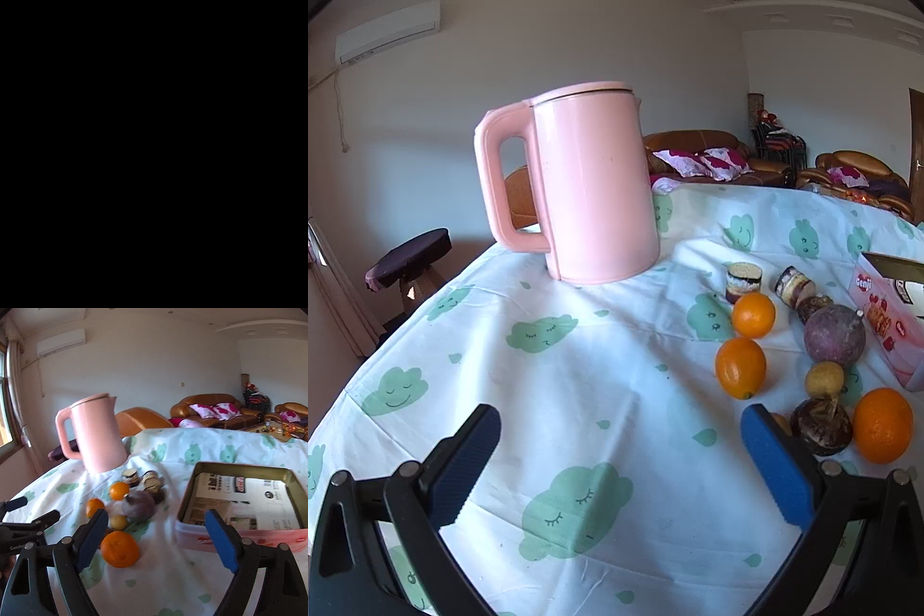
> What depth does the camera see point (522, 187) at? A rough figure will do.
1.36 m from the camera.
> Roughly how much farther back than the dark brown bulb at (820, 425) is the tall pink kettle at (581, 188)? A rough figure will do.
Depth difference is 0.15 m.
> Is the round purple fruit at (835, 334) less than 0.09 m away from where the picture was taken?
no
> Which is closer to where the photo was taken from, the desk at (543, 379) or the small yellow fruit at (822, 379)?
The small yellow fruit is in front.
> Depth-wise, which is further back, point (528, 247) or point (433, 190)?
Point (433, 190) sits farther back.
